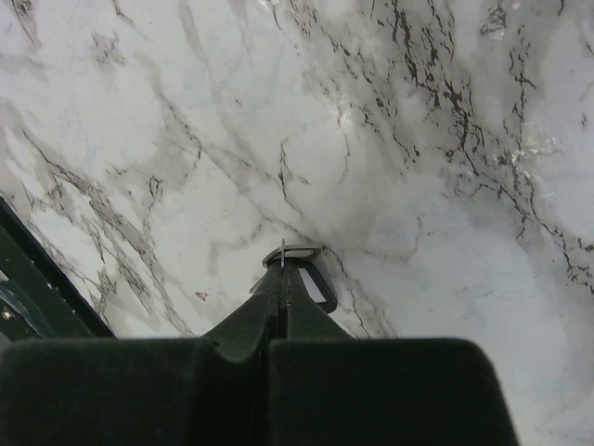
sensor-to-pixel (375, 141) distance - 13.0 cm
pixel (461, 128) camera distance - 11.9 cm
nearer the camera, pixel (491, 143) or pixel (105, 252) - pixel (491, 143)
range pixel (374, 333) to pixel (461, 128) - 10.6 cm
pixel (162, 275) distance to camera - 21.2 cm
further back: pixel (374, 333) or pixel (551, 173) - pixel (374, 333)
